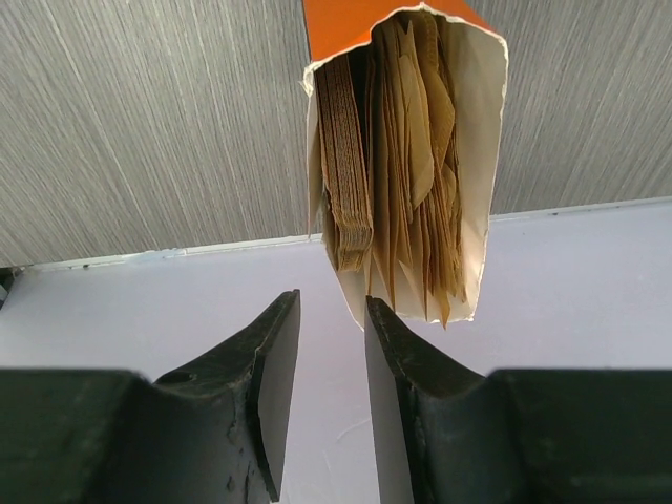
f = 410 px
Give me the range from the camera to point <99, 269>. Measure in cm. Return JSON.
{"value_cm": 37.2}
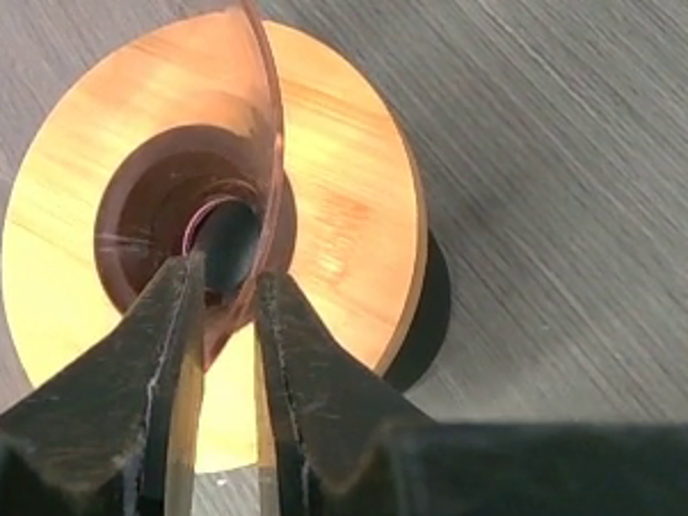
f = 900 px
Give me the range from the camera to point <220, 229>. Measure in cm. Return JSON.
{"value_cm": 23.9}
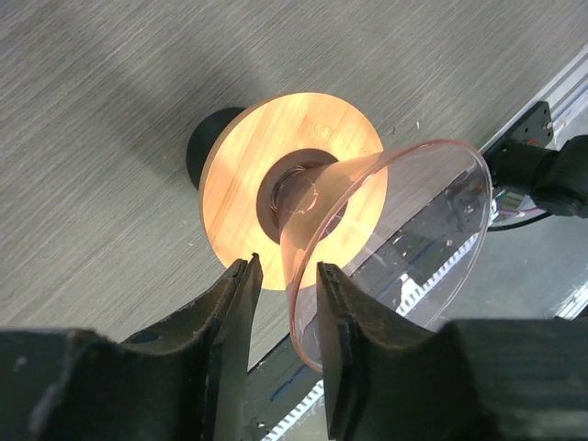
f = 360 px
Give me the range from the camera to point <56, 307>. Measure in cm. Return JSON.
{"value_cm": 30.8}
